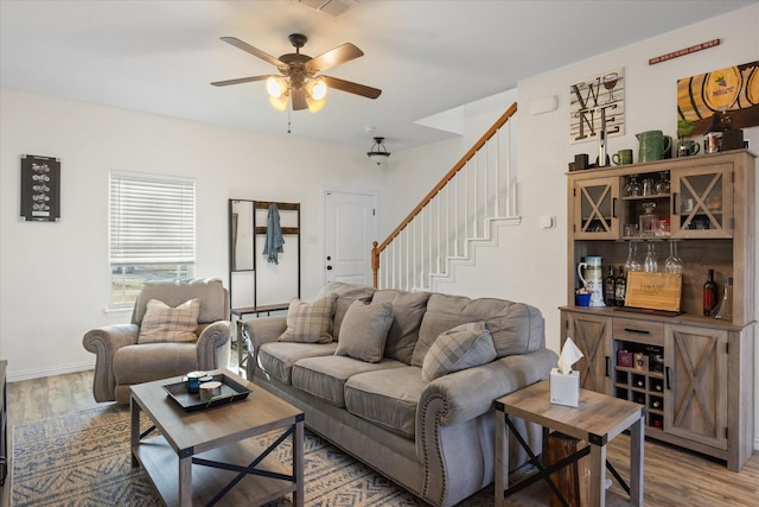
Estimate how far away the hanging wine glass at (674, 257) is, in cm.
301.7
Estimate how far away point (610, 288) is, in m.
3.28
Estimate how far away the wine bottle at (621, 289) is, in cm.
320.7
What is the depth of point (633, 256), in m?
3.22
